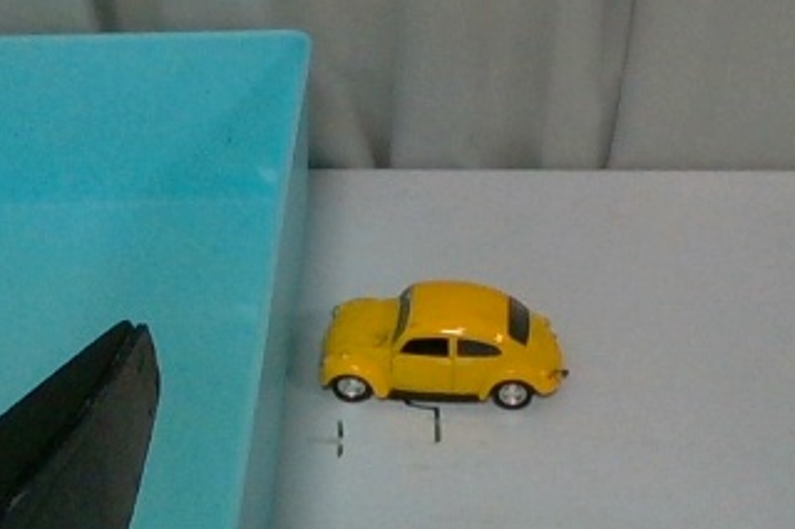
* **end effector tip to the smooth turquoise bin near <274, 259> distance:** 26.4cm.
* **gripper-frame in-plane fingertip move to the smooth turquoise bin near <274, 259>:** Left by 7.1cm and down by 15.0cm.
